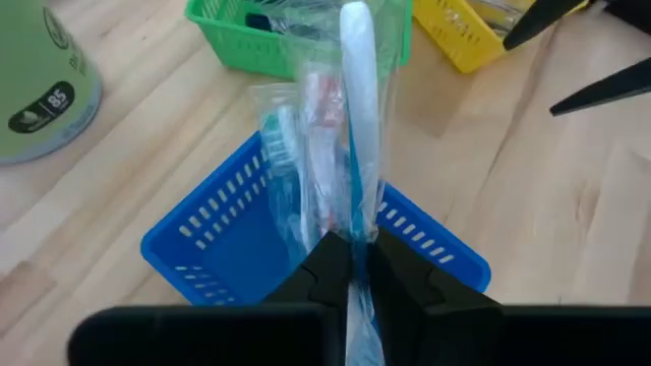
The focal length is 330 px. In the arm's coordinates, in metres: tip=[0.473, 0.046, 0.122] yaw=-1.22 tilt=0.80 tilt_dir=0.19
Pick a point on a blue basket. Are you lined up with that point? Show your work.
Blue basket: pixel (214, 247)
Going straight down, the gripper lands at: (314, 291)
Error right in the picture: about -0.067 m
Error up in the picture: about 0.026 m
Picture right, in the arm's axes = (cos(yaw), sin(yaw)) = (cos(-1.22), sin(-1.22)) = (0.344, -0.939)
Picture up, in the arm's axes = (-sin(yaw), cos(yaw)) = (0.939, 0.344)
Move = error right * picture right + error up * picture up = -0.067 * (0.344, -0.939) + 0.026 * (0.939, 0.344) = (0.001, 0.072) m
Goal = tip + move = (0.473, 0.046) + (0.001, 0.072) = (0.474, 0.118) m
Length of the move = sqrt(0.001^2 + 0.072^2) = 0.072 m
Lined up (within 0.02 m)? 0.072 >= 0.02, so no
